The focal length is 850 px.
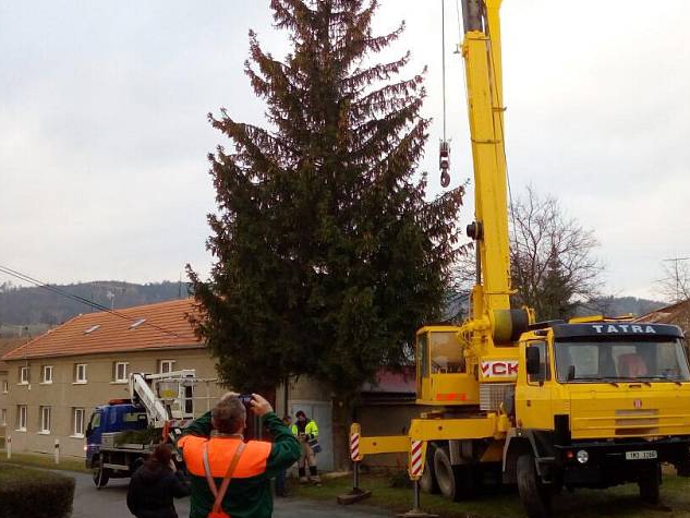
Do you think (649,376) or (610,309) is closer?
(649,376)

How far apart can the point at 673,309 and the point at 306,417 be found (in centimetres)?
2161

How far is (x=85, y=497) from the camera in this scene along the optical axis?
19790 millimetres

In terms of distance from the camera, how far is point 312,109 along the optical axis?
2132cm

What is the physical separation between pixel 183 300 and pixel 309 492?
18.7 m

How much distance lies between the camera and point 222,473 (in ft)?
15.0

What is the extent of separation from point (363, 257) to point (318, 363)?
2752mm

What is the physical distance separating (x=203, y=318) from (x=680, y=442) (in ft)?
46.3

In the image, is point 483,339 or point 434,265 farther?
point 434,265

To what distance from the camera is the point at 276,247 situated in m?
20.9

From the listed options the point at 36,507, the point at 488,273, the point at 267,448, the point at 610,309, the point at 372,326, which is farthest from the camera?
the point at 610,309

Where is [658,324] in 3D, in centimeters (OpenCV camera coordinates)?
(453, 94, 1223)

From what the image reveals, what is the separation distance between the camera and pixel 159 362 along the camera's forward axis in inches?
1246

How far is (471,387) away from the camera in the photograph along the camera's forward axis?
14811mm

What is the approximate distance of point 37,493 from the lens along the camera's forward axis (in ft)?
35.3

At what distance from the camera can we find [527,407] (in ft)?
40.1

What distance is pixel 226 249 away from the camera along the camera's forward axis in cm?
2155

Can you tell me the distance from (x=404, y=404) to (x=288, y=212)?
6091 millimetres

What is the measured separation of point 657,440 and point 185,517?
27.4 ft

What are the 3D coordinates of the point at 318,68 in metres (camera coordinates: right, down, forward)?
(-0.66, -4.79, 21.20)

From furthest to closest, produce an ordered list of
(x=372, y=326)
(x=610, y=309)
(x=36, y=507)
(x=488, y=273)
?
(x=610, y=309)
(x=372, y=326)
(x=488, y=273)
(x=36, y=507)

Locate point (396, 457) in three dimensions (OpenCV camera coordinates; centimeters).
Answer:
(135, 521, 2240)

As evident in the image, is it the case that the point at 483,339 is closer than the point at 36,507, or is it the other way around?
the point at 36,507
